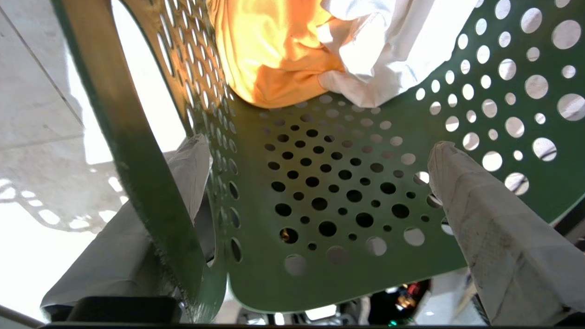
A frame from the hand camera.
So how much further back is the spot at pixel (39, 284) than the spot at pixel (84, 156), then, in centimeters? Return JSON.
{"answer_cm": 17}
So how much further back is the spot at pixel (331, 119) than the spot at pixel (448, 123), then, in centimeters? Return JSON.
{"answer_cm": 9}
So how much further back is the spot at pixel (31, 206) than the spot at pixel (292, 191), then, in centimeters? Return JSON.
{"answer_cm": 24}
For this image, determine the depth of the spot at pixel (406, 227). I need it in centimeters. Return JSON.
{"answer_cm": 25}
